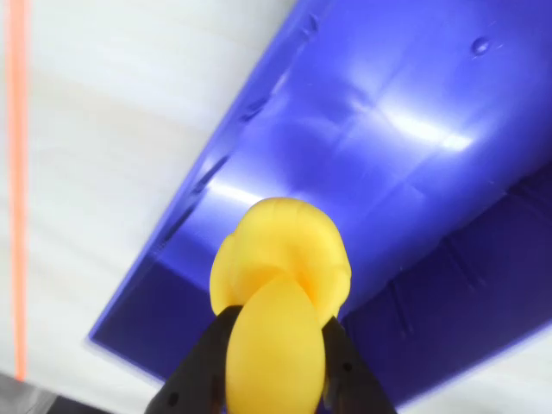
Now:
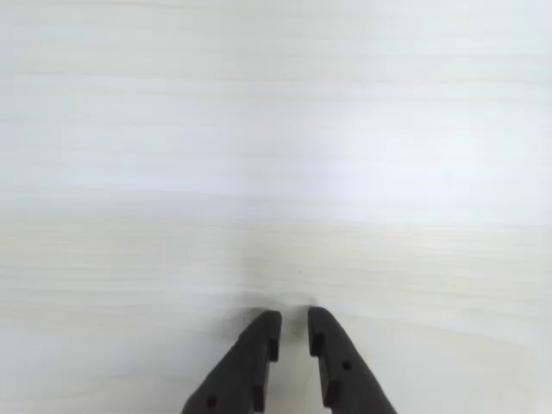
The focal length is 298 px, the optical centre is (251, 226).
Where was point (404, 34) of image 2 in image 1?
out of view
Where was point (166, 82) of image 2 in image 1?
out of view
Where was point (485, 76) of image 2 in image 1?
out of view
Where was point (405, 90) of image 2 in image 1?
out of view
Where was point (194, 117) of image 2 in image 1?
out of view
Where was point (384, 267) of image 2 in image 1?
out of view
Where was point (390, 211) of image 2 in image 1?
out of view
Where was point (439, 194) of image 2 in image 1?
out of view
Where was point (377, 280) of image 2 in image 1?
out of view
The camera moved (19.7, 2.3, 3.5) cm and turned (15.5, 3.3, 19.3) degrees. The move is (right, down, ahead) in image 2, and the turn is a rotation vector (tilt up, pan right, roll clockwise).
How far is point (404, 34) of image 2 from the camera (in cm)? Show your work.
In image 1: out of view, so can't triangulate
Depth by eye ≈ 12.4 cm
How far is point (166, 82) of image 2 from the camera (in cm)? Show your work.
In image 1: out of view, so can't triangulate
Depth by eye ≈ 13.0 cm
